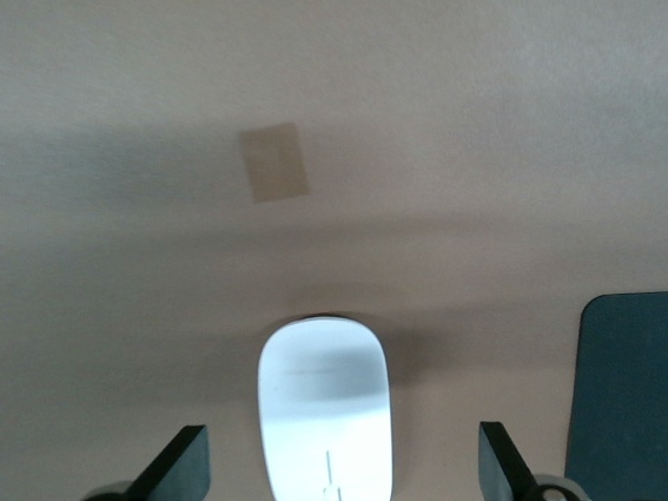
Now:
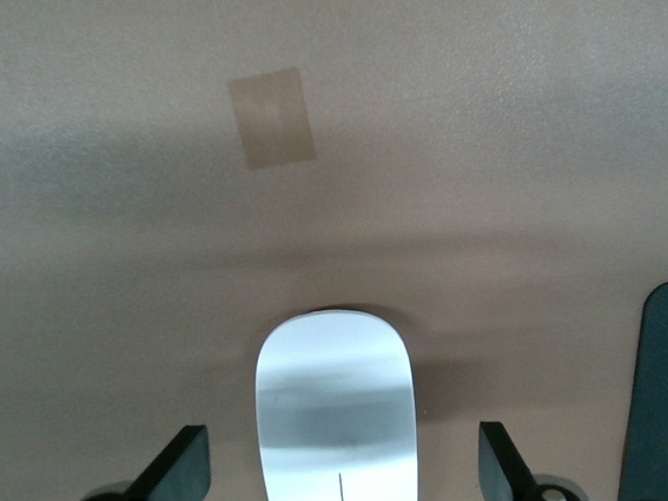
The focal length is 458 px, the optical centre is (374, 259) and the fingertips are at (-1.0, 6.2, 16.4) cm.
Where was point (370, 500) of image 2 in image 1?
[354, 472]
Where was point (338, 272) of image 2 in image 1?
[328, 285]
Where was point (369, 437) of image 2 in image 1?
[353, 424]
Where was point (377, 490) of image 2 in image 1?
[359, 466]
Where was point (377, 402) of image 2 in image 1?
[359, 394]
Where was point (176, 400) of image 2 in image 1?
[181, 378]
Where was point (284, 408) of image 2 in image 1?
[282, 397]
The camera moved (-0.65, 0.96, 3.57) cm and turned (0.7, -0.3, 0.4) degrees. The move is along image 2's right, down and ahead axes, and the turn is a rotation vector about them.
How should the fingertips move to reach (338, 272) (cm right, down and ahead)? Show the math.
In image 1: (328, 285)
Lens distortion: small
Corrected for the turn = (328, 285) rotated by (-0.7, 0.3, -0.4) degrees = (331, 291)
Shift in y = 291 - 272 = 19 px
Pixels from centre = 291 - 259 = 32 px
Depth = (focal length × move down - pixels from centre × move ahead) / shift = (458 × 0.96 - 32 × 3.57) / 19 = (439.68 - 114.24) / 19 = 325.44 / 19 = 17.1 cm
Right of the camera = (x - centre x) × depth / focal length = (338 - 374) × 17.1 / 458 = -1.3 cm
Down from the camera = (y - centre y) × depth / focal length = (272 - 259) × 17.1 / 458 = 0.5 cm
Offset = (right, down, depth) - fingertips = (-1.3, 0.5, 17.1) - (-1.0, 6.2, 16.4) = (-0.3, -5.7, 0.7) cm
If I closed now, would that point be between the fingertips? no
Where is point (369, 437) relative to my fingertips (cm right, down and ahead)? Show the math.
In image 1: (353, 424)
Lens distortion: small
Corrected for the turn = (353, 424) rotated by (-0.7, 0.3, -0.4) degrees = (356, 430)
Shift in x = 356 - 369 = -13 px
Pixels from centre = 356 - 374 = -18 px
Depth = (focal length × move right - pixels from centre × move ahead) / shift = (458 × (-0.65) - (-18) × 3.57) / (-13) = (-297.7 - (-64.26)) / (-13) = -233.44 / (-13) = 18.0 cm
Right of the camera = (x - centre x) × depth / focal length = (369 - 374) × 18.0 / 458 = -0.2 cm
Down from the camera = (y - centre y) × depth / focal length = (437 - 259) × 18.0 / 458 = 7.0 cm
Offset = (right, down, depth) - fingertips = (-0.2, 7.0, 18.0) - (-1.0, 6.2, 16.4) = (0.8, 0.8, 1.6) cm
If I closed now, would that point be between the fingertips? maybe
